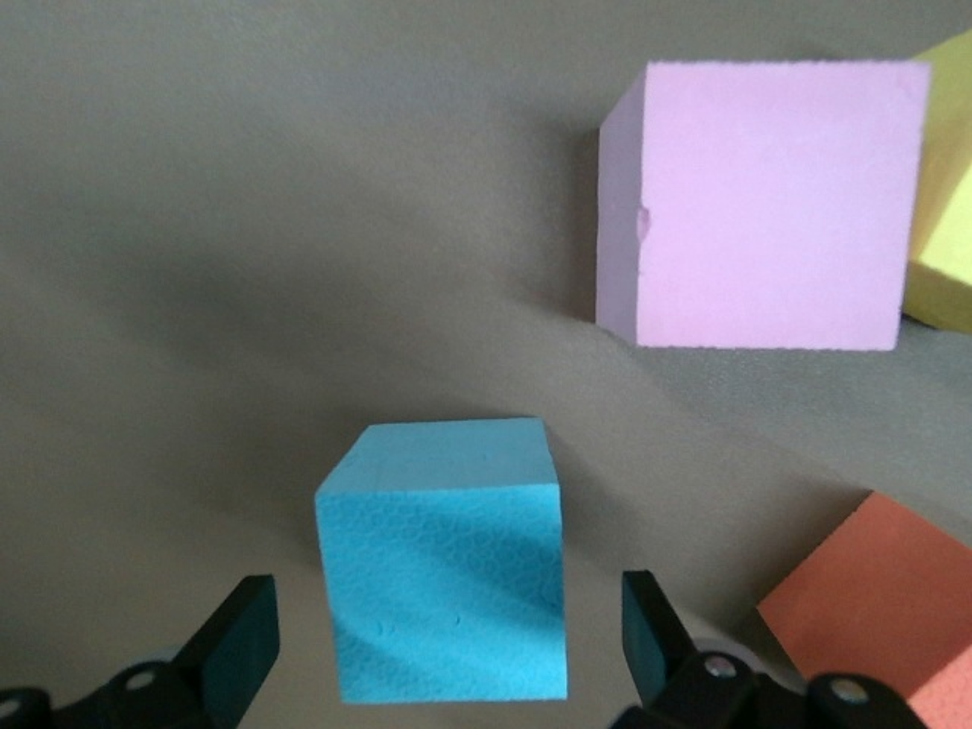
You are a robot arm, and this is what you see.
How far are you from the light blue block at x=441, y=585? Measure from the fingertips.
(A) 2.6 centimeters
(B) 8.7 centimeters
(C) 4.7 centimeters
A
